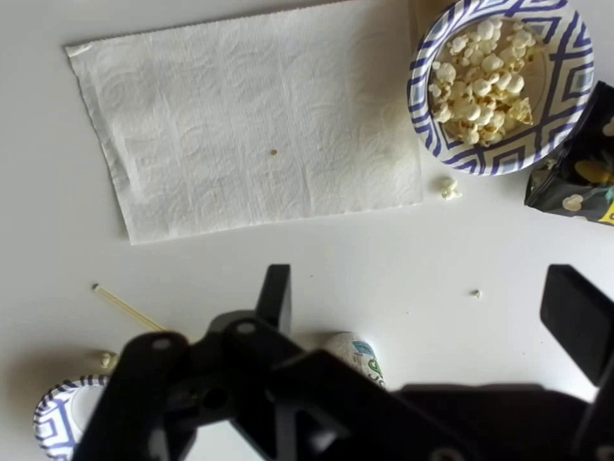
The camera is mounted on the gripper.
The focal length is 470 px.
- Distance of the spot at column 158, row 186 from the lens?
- Roughly 17.5 in.
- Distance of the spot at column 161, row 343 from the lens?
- Roughly 4.2 in.
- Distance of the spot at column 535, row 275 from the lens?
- Roughly 18.8 in.
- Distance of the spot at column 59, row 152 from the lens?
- Roughly 17.0 in.
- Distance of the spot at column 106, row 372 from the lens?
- Roughly 20.7 in.
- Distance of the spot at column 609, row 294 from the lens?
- Roughly 19.2 in.
